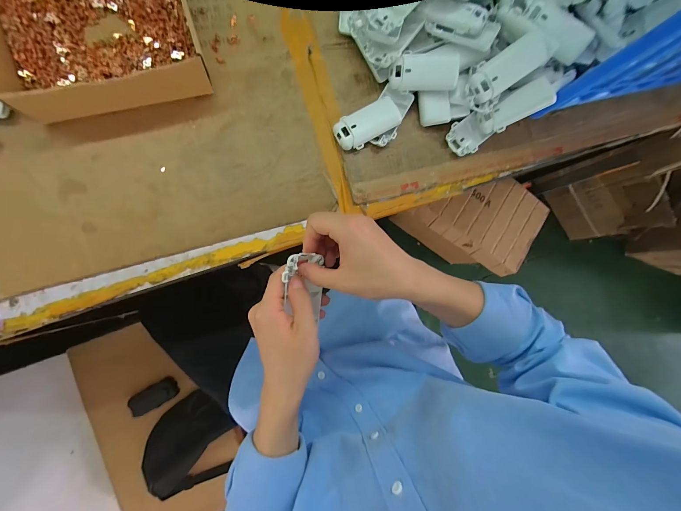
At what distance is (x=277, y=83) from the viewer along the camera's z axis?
0.41m

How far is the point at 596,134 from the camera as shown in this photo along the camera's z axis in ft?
1.56

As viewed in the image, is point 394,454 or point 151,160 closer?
point 394,454

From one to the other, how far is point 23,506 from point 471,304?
0.80 m

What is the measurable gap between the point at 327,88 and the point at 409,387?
0.44m

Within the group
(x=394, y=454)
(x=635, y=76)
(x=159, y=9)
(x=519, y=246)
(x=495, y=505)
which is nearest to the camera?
(x=495, y=505)

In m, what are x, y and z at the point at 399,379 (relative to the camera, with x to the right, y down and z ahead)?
(0.085, 0.180, 0.427)

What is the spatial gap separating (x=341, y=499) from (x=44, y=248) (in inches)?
17.44

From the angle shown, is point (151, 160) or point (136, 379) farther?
point (136, 379)

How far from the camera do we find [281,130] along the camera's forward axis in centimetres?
40.7

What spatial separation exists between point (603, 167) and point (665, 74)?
1.119 ft

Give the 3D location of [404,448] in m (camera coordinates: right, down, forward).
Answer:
(0.065, 0.196, 0.300)

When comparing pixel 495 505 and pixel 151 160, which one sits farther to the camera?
pixel 151 160

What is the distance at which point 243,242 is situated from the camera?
39.7 cm

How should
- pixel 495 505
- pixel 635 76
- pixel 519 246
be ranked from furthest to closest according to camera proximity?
pixel 519 246 > pixel 635 76 > pixel 495 505

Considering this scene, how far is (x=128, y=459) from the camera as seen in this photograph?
0.71m

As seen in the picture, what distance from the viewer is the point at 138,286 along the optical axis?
0.38 m

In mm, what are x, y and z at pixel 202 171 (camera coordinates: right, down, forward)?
(-184, -111, 389)

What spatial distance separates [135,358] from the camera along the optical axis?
747mm

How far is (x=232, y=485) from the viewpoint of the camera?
0.31m

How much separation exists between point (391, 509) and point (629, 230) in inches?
51.49

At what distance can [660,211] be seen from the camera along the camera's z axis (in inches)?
35.73

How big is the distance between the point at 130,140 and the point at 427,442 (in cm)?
49.3
